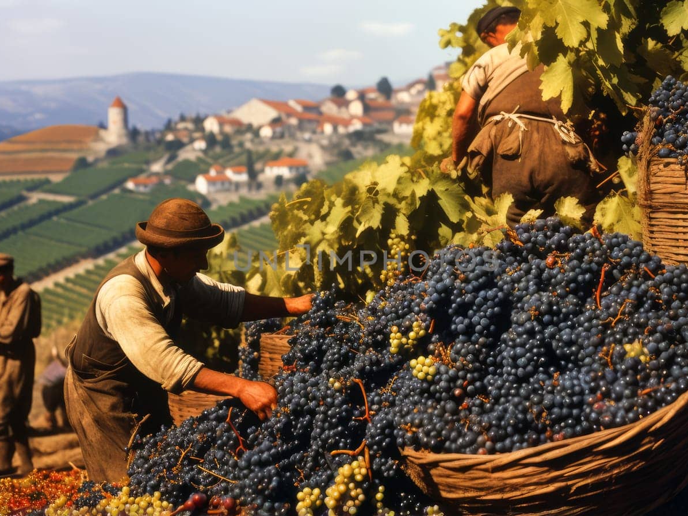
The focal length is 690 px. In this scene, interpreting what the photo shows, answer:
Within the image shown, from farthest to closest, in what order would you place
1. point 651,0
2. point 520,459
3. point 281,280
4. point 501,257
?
point 281,280
point 651,0
point 501,257
point 520,459

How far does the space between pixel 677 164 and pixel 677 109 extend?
281 mm

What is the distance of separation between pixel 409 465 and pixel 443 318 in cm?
51

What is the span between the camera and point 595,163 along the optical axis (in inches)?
136

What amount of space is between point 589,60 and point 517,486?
2.07 m

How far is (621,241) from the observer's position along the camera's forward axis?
2.38 meters

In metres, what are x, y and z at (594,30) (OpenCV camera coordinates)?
(1.10, -1.00, 2.98)

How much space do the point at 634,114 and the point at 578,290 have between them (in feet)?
4.28

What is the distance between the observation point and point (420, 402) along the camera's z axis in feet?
7.53

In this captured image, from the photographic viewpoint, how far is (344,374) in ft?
8.29

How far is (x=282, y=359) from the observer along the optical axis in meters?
2.83

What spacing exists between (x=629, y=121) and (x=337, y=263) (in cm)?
172

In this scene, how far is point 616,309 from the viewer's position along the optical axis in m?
2.25

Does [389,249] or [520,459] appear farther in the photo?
[389,249]

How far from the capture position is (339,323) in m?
2.86

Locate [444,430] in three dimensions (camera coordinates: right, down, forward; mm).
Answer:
(317, 543, 2158)

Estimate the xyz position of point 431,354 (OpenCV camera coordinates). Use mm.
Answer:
(305, 336, 2379)

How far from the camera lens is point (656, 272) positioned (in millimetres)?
2358

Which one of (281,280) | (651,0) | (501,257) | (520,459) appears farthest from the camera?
(281,280)

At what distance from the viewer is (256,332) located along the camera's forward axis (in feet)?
11.9

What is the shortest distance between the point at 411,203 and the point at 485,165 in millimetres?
534

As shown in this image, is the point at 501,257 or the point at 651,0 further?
the point at 651,0

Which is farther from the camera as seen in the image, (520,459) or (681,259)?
(681,259)
